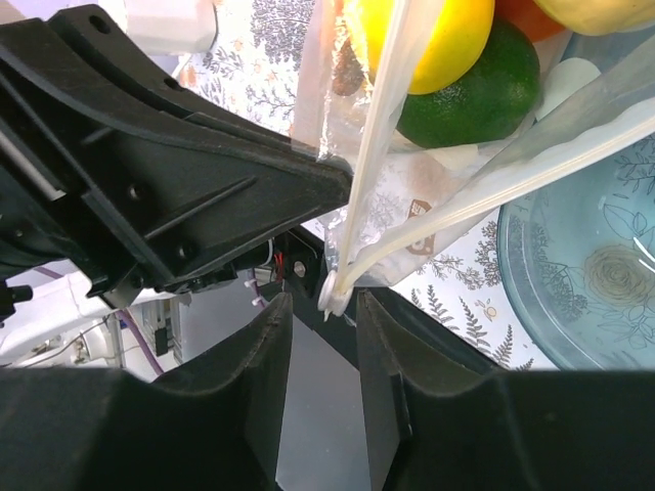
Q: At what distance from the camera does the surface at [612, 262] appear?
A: 0.240 metres.
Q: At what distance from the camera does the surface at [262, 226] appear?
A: 0.158 metres.
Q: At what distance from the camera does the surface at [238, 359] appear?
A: 0.085 metres.
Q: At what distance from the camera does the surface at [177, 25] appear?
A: 0.455 metres.
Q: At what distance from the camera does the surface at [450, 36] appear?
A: 0.139 metres.
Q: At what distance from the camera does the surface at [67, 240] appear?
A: 0.145 metres.
